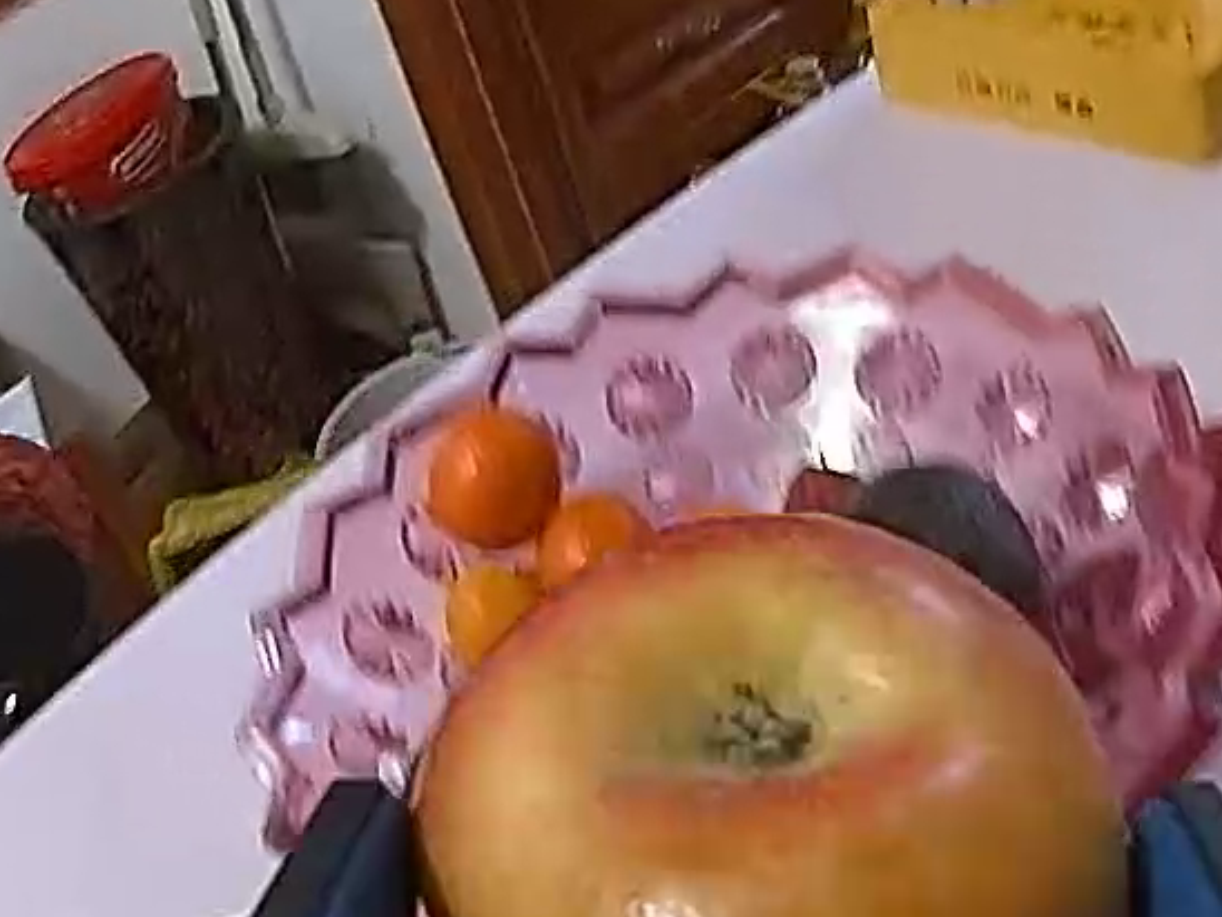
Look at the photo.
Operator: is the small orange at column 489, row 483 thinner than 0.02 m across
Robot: no
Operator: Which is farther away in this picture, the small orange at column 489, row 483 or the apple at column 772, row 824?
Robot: small orange
